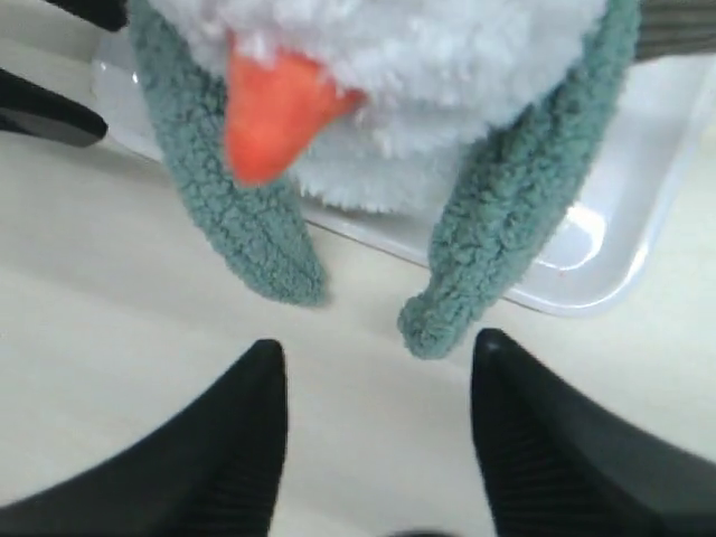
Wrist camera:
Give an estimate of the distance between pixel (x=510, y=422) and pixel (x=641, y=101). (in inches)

8.1 inches

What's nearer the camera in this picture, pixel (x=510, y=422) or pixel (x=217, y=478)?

pixel (x=217, y=478)

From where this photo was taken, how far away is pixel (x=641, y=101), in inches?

9.7 inches

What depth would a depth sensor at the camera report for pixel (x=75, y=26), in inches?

10.8 inches

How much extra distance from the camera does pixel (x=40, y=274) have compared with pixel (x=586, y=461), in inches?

8.2 inches

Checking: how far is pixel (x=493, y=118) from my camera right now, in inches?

4.8 inches

